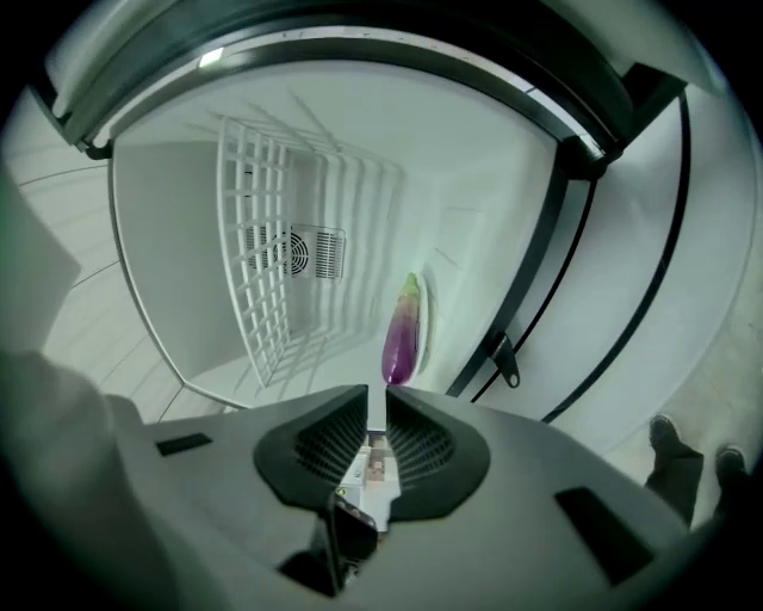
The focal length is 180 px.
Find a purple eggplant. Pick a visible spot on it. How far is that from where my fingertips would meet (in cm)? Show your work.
Where the fingertips would meet: pixel (370, 386), depth ≈ 10.7 cm
Purple eggplant: pixel (402, 335), depth ≈ 29.0 cm
Forward = object depth − fingertip depth = 29.0 − 10.7 = 18.3 cm
Right of the fingertips ≈ 4.2 cm
Down from the fingertips ≈ 0.3 cm
Distance = √(forward² + right² + down²) = √(18.3² + 4.2² + 0.3²) = 18.8 cm
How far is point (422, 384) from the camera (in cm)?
28.4
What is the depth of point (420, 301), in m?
0.32
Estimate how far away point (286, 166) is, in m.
0.24
